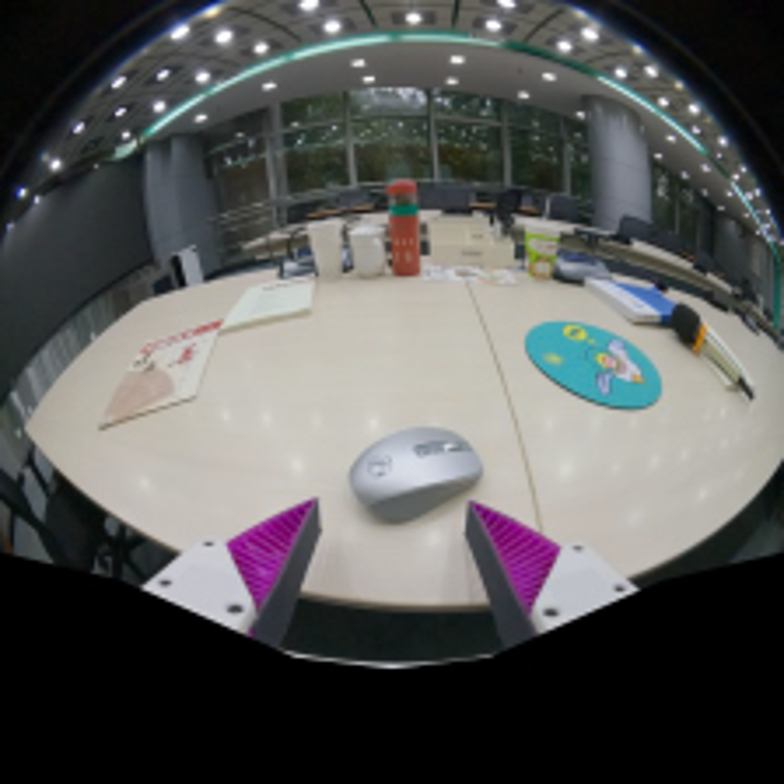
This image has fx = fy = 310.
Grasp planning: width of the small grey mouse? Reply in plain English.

Close to 5.9 cm.

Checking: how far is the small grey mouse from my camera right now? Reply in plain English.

It's roughly 20.3 cm from the lens.

